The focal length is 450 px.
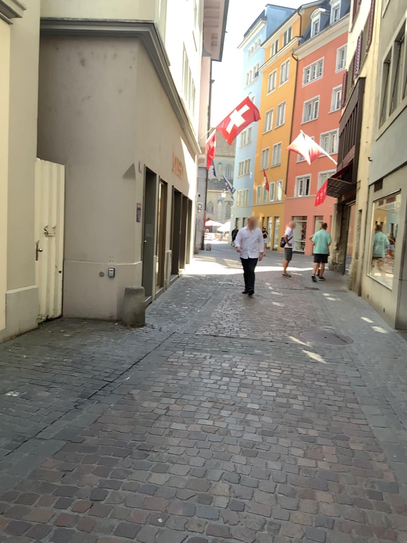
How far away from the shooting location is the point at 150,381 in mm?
4125

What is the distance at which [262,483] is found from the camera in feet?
8.32

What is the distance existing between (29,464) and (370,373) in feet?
11.6

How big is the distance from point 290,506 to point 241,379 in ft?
6.43

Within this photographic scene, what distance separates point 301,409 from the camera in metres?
3.65

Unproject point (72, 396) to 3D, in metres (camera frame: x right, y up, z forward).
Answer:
(-1.07, -1.03, 3.68)

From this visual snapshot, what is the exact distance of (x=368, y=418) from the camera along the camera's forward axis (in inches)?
142

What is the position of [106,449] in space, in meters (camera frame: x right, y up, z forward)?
(-0.61, -1.12, 2.82)

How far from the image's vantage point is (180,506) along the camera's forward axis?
228 centimetres

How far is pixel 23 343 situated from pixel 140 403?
1.97 m

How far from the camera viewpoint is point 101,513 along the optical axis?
7.24 feet

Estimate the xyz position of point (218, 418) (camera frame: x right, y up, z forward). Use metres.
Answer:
(0.10, -1.10, 3.38)

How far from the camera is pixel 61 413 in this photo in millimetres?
3350

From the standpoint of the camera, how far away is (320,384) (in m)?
4.32

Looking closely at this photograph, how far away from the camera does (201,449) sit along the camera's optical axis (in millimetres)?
2869
